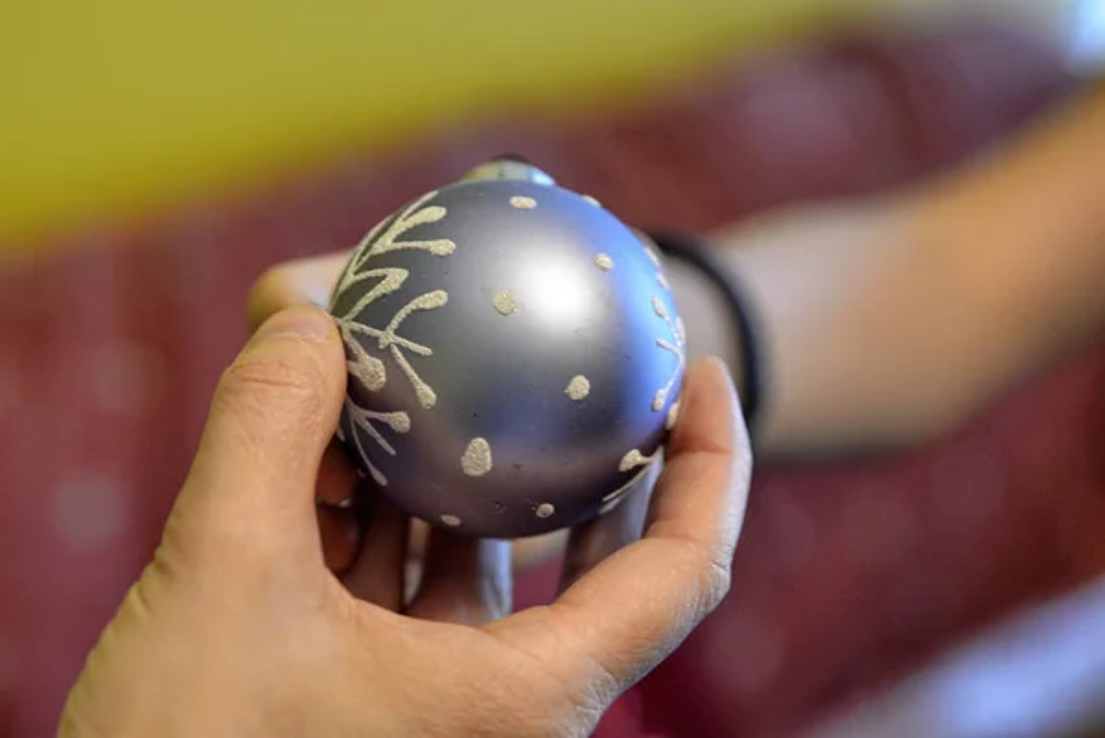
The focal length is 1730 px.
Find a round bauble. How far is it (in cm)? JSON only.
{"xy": [505, 356], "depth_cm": 27.6}
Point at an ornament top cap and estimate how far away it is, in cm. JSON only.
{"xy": [509, 172], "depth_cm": 31.4}
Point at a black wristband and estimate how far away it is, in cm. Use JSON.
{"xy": [735, 310], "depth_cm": 41.7}
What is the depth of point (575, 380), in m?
0.279
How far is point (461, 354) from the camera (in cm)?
27.7
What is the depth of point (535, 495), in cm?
28.6
